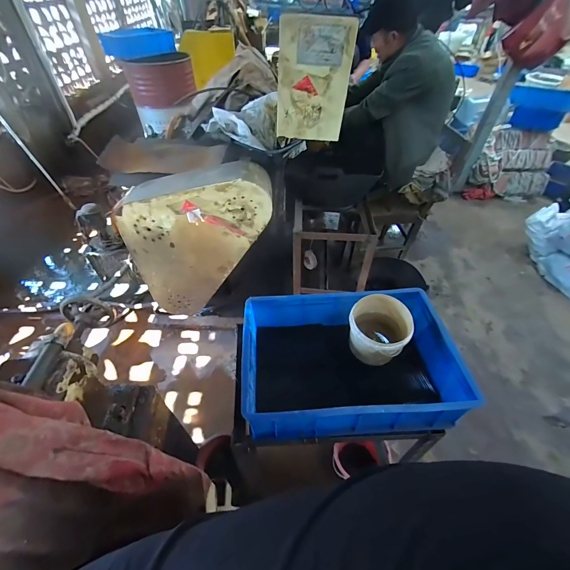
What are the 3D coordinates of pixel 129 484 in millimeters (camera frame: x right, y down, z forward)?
(-235, 302, 439)

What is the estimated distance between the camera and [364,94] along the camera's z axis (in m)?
1.414

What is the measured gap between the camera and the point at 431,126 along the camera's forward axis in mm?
1400

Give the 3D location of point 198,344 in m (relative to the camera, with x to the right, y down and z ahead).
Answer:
(-0.478, 0.325, 1.595)

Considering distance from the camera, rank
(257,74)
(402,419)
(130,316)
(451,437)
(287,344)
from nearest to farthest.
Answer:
(402,419) → (287,344) → (257,74) → (451,437) → (130,316)

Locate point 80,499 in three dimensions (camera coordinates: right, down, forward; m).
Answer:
(-0.292, 0.306, 0.413)

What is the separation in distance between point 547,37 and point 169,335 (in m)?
2.913

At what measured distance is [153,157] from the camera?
48.64 inches

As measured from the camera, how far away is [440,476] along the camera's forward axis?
6.76 inches

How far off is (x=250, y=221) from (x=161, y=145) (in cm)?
54.5

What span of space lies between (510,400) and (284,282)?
127.5cm

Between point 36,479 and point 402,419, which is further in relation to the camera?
point 402,419

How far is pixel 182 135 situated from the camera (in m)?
1.553

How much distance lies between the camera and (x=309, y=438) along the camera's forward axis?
2.221ft

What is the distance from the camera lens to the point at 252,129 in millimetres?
1106

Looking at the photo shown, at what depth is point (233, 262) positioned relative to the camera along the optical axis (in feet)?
4.102

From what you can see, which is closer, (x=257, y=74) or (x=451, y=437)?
(x=257, y=74)

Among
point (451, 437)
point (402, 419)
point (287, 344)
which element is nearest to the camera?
point (402, 419)

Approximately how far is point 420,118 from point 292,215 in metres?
0.758

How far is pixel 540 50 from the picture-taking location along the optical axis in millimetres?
1901

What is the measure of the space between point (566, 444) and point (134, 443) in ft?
6.011

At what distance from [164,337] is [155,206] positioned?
83.6 cm

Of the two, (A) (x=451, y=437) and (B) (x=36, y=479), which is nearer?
(B) (x=36, y=479)
